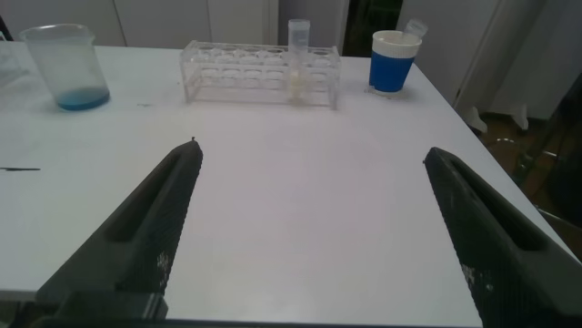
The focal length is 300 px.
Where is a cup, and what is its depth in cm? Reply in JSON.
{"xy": [395, 45], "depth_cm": 45.0}
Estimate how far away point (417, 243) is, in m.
0.272
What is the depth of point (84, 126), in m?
0.407
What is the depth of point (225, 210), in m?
0.296
